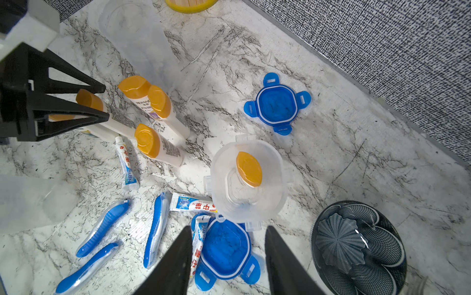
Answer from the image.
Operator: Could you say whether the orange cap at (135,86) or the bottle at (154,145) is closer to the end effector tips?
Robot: The bottle.
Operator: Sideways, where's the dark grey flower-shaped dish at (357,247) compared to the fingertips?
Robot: Right 19.2cm.
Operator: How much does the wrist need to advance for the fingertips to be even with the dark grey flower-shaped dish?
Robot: Approx. 9.6cm.
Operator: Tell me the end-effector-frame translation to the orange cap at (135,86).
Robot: Left 13.2cm, up 5.1cm and forward 17.1cm.
